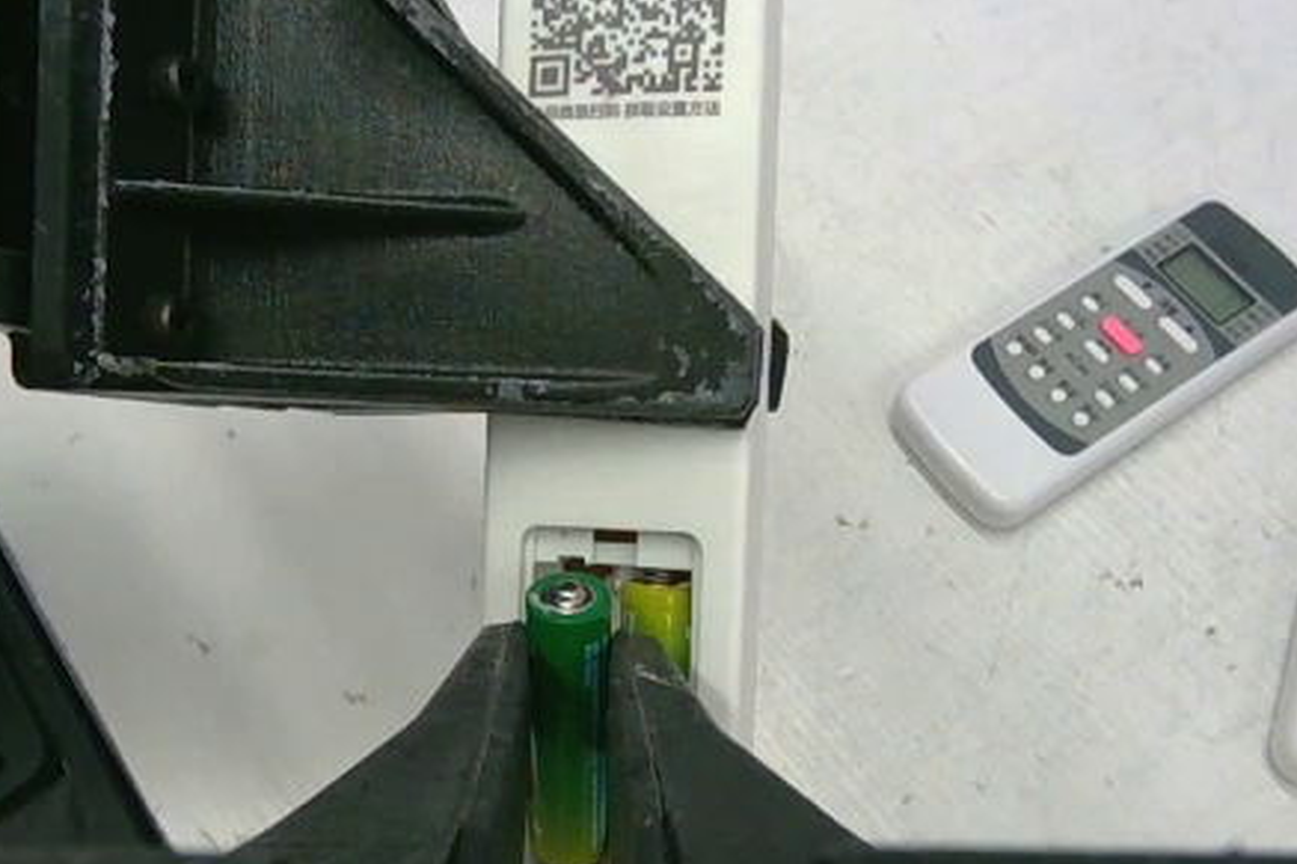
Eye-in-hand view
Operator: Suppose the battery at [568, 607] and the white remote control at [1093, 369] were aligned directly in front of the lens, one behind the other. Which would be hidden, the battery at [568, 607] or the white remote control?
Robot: the white remote control
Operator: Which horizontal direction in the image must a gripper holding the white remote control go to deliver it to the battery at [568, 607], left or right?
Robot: left
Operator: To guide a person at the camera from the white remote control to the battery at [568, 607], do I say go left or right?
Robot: left
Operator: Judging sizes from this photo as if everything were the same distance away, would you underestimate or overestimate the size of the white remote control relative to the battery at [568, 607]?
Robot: underestimate
